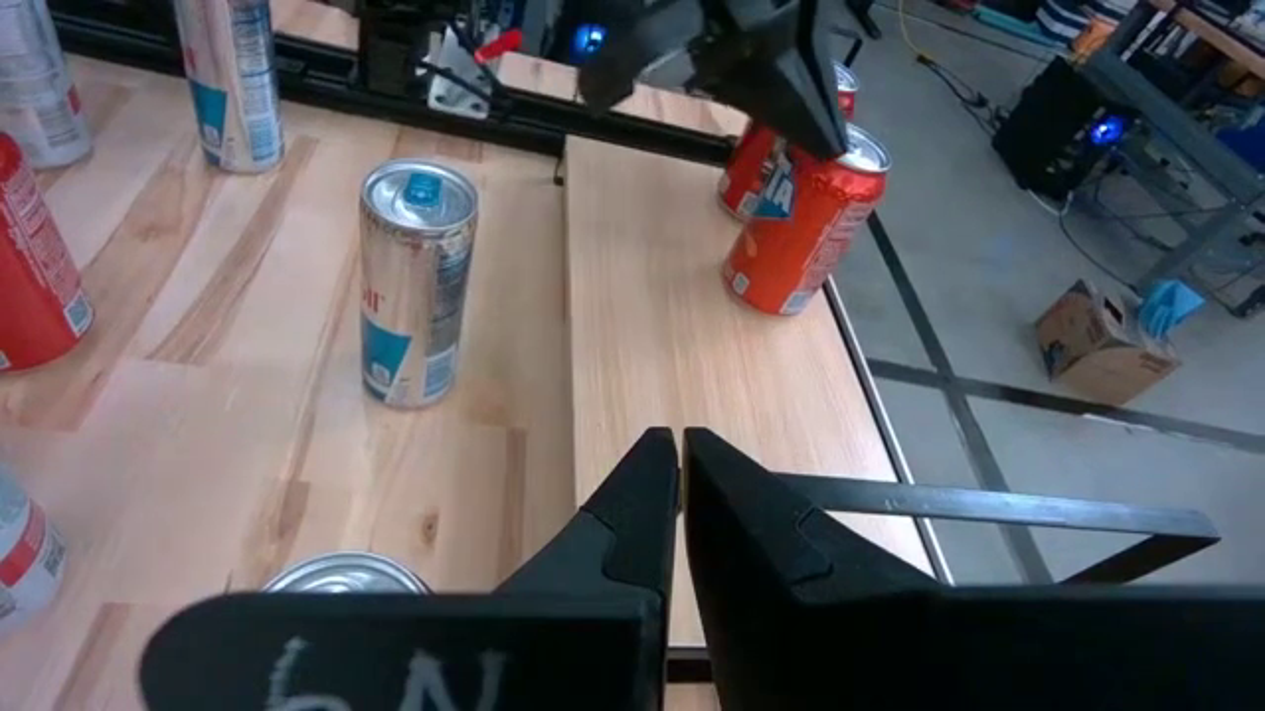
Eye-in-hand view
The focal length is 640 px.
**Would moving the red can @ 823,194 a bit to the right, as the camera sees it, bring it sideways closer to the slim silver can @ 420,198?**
no

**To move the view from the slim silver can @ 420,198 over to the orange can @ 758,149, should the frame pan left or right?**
right

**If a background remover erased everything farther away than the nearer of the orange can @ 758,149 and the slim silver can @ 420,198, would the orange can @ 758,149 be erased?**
yes

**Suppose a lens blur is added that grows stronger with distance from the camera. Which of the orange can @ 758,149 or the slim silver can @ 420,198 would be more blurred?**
the orange can

